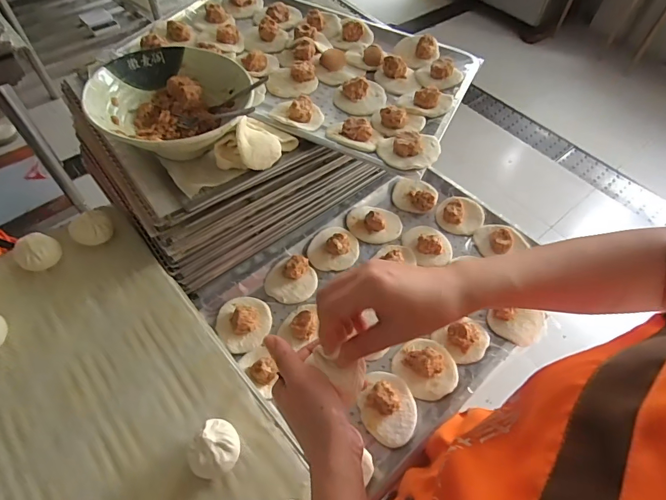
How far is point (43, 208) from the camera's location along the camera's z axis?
1.456 m

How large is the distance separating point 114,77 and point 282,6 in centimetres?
39.2

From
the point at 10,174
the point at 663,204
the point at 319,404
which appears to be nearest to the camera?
the point at 319,404

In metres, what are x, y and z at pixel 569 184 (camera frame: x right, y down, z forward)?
(1.121, -0.311, 1.918)

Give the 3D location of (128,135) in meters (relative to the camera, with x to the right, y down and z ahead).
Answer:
(-0.273, -0.153, 0.539)

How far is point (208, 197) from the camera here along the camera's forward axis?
0.561m

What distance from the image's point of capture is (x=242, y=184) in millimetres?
580

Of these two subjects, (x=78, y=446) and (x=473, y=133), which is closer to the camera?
(x=78, y=446)

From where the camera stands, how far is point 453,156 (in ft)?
6.331

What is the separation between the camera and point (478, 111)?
219.9cm

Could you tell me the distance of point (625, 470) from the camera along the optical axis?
0.600 feet

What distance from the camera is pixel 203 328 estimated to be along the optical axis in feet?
1.794

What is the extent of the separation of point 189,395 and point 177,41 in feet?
1.977

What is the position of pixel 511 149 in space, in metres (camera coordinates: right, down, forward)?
(0.900, -0.508, 2.033)

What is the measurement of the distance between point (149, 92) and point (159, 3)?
1.872 meters

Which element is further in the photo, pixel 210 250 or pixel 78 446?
pixel 210 250

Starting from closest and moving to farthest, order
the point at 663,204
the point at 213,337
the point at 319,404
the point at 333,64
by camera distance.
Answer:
the point at 319,404 → the point at 213,337 → the point at 333,64 → the point at 663,204

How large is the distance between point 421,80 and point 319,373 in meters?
0.600

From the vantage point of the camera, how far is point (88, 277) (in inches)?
22.55

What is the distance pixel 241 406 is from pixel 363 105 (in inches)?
19.89

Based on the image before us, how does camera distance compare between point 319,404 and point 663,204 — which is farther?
point 663,204

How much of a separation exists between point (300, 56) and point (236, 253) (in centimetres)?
36.4

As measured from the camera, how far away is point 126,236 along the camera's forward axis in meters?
0.615
